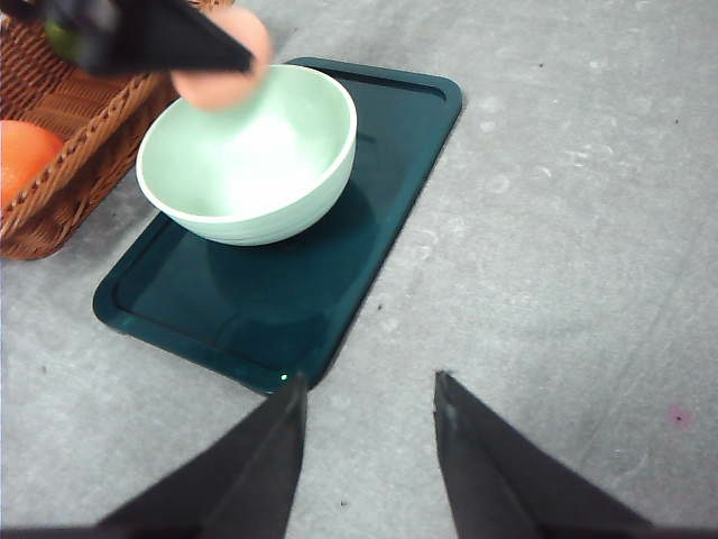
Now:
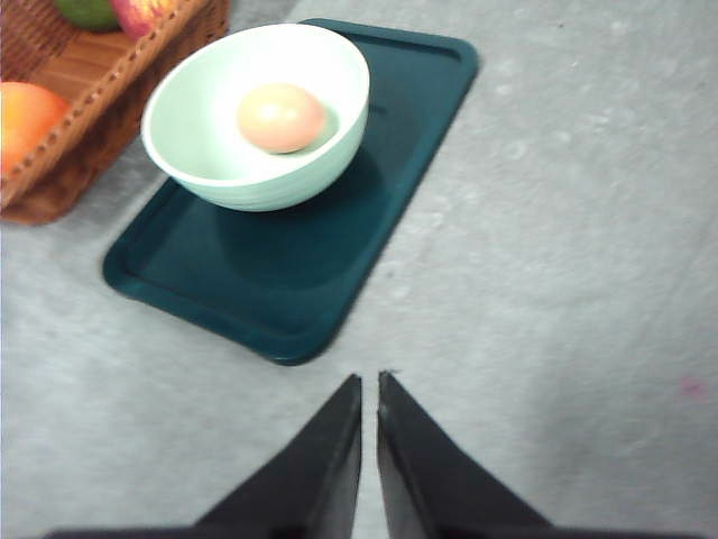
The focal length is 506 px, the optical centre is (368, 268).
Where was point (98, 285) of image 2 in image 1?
[90, 320]
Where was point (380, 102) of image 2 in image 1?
[369, 139]
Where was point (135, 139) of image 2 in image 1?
[127, 175]
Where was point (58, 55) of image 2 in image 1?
[52, 92]
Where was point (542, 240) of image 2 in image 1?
[528, 272]
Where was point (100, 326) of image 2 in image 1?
[91, 361]
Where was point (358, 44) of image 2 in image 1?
[346, 83]
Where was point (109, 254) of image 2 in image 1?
[100, 288]
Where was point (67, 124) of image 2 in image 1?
[61, 161]
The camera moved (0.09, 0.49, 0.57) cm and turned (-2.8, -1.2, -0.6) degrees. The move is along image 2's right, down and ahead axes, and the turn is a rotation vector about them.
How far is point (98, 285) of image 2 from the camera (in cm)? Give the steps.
Same point in image 1: (90, 320)
Lens distortion: small
With the camera's turn undone = (90, 320) rotated by (2.8, 1.2, 0.6) degrees = (104, 292)
Disparity in y = 292 - 285 = 7 px, too small to triangulate
Depth ≈ 31.6 cm
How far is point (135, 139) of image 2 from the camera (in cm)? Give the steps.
Same point in image 1: (127, 175)
Lens distortion: small
With the camera's turn undone = (127, 175) rotated by (2.8, 1.2, 0.6) degrees = (139, 148)
Disparity in y = 148 - 139 = 9 px, too small to triangulate
Depth ≈ 38.1 cm
